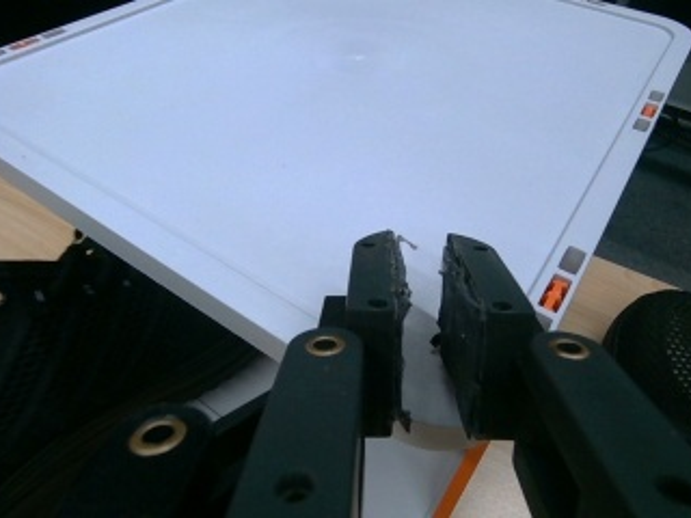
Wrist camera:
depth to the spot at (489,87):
183 mm
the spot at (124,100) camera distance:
179 mm
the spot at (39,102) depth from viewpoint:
178 mm
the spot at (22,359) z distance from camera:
195 mm
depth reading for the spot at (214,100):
178 mm
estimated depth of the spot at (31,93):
183 mm
